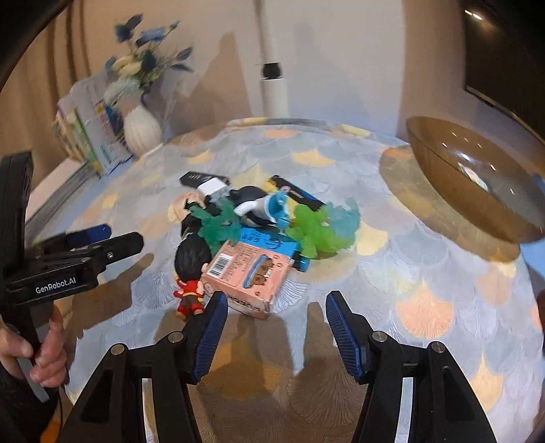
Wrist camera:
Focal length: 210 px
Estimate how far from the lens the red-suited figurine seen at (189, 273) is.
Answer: approx. 14.6 cm
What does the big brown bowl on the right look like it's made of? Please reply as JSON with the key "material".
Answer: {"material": "wood"}
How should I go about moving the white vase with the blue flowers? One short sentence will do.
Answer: Hold it gently around its body and keep it upright so it doesn't tip or drop its flowers.
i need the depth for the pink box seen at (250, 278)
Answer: approx. 13.9 cm
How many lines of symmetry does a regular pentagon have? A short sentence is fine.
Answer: A regular pentagon has five lines of symmetry.
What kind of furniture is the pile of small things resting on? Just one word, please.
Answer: Table
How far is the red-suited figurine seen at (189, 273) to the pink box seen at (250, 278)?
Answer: approx. 4.8 cm
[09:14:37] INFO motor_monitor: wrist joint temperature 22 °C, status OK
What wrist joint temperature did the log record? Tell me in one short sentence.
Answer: The log recorded a wrist joint temperature of 22 °C.
